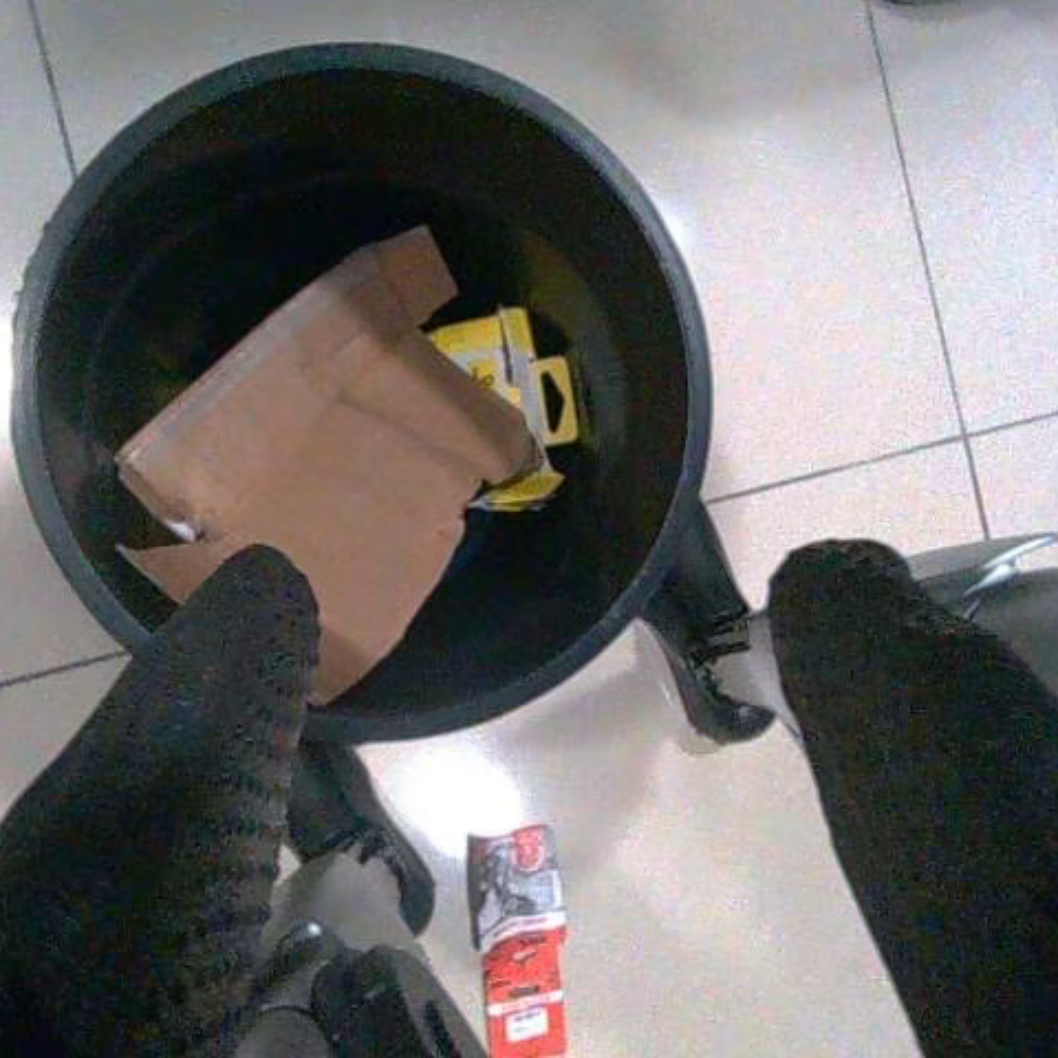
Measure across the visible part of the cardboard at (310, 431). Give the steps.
True size ≈ 13.6 cm
Edges: (236, 348), (440, 576)
Apparent size = √((440 - 236)² + (576 - 348)²) = 306 px
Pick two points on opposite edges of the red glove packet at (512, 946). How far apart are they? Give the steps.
True size ≈ 5.2 cm
Edges: (482, 950), (563, 940)
Apparent size = √((563 - 482)² + (950 - 940)²) = 82 px
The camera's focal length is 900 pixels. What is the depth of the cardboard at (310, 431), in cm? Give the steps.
Distance from the camera = focal length · true size / apparent size = 900 · 13.6 / 306 = 40.0 cm
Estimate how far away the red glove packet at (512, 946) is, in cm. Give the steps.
Distance from the camera = focal length · true size / apparent size = 900 · 5.2 / 82 = 57.1 cm
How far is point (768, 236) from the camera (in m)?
0.622
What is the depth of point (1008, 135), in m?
0.659
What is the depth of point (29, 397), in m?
0.305
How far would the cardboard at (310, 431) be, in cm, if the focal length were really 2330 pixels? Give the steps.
Distance from the camera = focal length · true size / apparent size = 2330 · 13.6 / 306 = 103.6 cm
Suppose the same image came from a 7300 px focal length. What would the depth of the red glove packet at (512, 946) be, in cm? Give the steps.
Distance from the camera = focal length · true size / apparent size = 7300 · 5.2 / 82 = 462.9 cm
